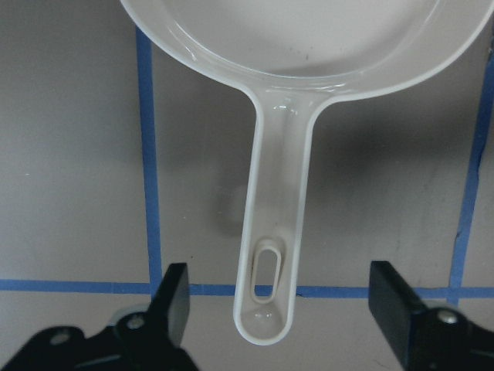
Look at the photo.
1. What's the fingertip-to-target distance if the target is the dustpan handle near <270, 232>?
My estimate: 4.0 cm.
